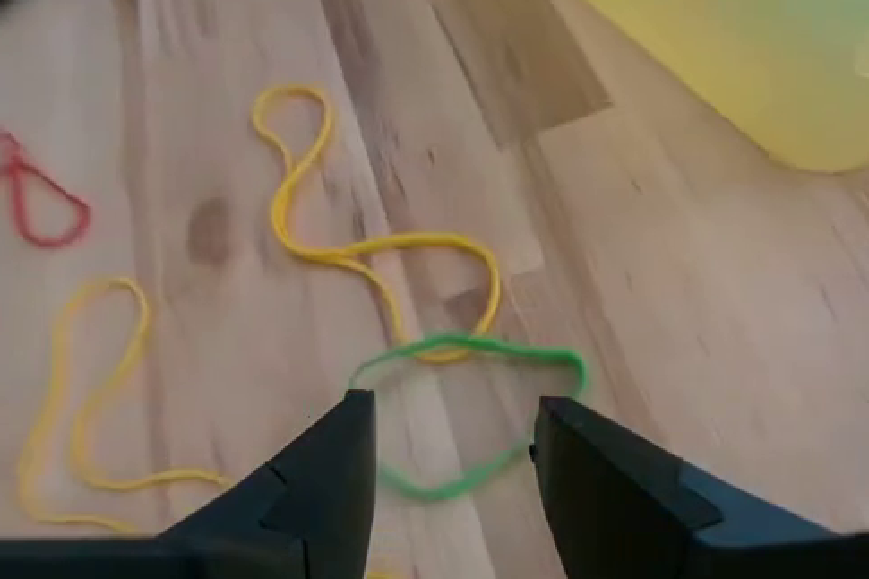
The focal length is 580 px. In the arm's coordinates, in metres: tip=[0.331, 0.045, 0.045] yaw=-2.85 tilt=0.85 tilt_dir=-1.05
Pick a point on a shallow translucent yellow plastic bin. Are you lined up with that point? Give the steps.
Shallow translucent yellow plastic bin: at (828, 65)
Where the gripper would land if lowered straight down: (498, 470)
Gap right in the image ≈ 0.089 m
Gap up in the image ≈ 0.083 m
Image right, in the arm's axes = (cos(yaw), sin(yaw)) = (cos(-2.85), sin(-2.85)) = (-0.958, -0.287)
Image up, in the arm's axes = (-sin(yaw), cos(yaw)) = (0.287, -0.958)
Move = gap right * image right + gap up * image up = 0.089 * (-0.958, -0.287) + 0.083 * (0.287, -0.958) = (-0.061, -0.105) m
Target = tip + move = (0.331, 0.045) + (-0.061, -0.105) = (0.270, -0.060) m
Length of the move = sqrt((-0.061)^2 + (-0.105)^2) = 0.121 m
Lined up (within 0.02 m)? 0.121 >= 0.02, so no
